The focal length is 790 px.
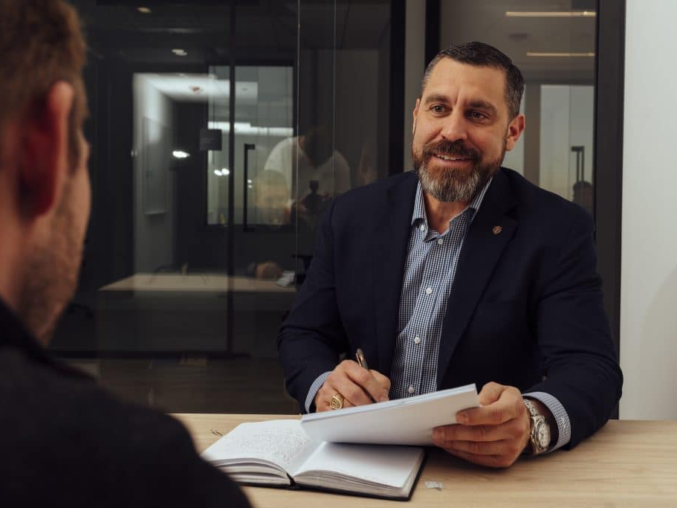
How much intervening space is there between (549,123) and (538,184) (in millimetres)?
266

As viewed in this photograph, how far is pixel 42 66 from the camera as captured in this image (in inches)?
20.8

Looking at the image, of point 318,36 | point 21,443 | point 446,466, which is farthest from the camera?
point 318,36

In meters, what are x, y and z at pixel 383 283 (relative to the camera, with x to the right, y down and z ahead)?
(0.10, 0.07, 1.82)

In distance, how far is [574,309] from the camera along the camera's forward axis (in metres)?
1.67

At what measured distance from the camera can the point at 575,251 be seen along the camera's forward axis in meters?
1.73

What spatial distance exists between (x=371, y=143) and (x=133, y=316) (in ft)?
4.23

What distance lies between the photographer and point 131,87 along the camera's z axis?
132 inches

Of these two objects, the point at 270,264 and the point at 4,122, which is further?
the point at 270,264

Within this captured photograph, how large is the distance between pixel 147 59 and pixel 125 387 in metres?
1.42

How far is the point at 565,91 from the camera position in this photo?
305 centimetres

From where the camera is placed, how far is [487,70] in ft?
6.03

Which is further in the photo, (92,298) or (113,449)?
(92,298)

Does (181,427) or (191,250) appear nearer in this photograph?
(181,427)

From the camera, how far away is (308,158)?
3.39 metres

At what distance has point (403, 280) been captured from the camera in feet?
6.01

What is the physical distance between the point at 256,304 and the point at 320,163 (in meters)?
0.68

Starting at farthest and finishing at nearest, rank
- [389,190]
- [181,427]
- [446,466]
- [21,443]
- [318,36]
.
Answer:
[318,36] → [389,190] → [446,466] → [181,427] → [21,443]

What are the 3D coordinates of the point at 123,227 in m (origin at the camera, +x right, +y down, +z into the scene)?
(-0.93, -0.11, 3.42)

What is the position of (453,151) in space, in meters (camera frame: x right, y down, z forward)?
(0.27, -0.24, 1.84)

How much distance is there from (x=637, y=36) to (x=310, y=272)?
1.32 m

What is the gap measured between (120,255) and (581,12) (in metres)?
2.12

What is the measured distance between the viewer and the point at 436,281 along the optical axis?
1808 millimetres
